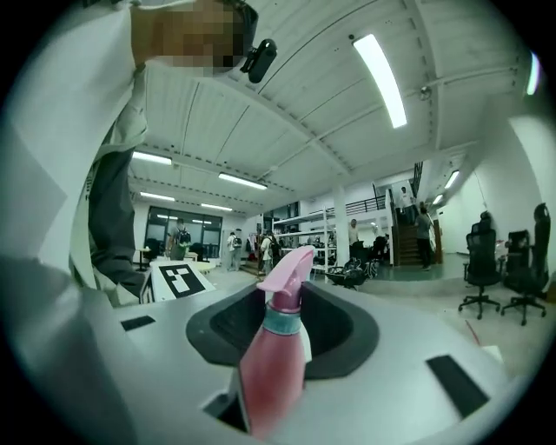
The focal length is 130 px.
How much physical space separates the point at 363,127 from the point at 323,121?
709 mm

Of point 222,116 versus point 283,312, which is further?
point 222,116

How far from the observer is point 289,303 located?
0.087m

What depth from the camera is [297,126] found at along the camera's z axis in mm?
1678

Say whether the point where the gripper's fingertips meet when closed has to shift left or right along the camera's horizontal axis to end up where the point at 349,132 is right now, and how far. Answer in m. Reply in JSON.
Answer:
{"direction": "right", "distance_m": 1.166}

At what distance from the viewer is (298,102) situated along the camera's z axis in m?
1.375

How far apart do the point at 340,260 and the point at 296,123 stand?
113.70 inches

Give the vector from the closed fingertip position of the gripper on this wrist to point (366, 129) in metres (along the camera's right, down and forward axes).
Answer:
(1.428, -1.561, 1.589)

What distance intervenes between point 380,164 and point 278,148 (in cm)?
232.1

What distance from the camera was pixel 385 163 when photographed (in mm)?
2368

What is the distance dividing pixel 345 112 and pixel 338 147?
768mm

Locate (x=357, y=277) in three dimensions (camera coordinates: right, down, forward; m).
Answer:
(1.440, 1.092, 2.140)

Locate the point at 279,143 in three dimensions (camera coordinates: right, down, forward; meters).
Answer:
(-0.026, -1.359, 2.159)

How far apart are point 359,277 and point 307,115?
2886 millimetres

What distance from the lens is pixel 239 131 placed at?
1859 millimetres

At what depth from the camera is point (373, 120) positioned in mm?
1495

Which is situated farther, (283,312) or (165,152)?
(165,152)

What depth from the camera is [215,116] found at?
4.985ft

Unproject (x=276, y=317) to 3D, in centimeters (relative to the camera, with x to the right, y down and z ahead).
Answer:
(-0.3, 7.3, 8.5)

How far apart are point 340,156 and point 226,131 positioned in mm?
2246

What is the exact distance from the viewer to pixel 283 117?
151.1 centimetres

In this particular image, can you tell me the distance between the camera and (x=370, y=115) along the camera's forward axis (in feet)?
4.671

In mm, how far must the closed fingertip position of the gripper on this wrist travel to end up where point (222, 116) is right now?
2302
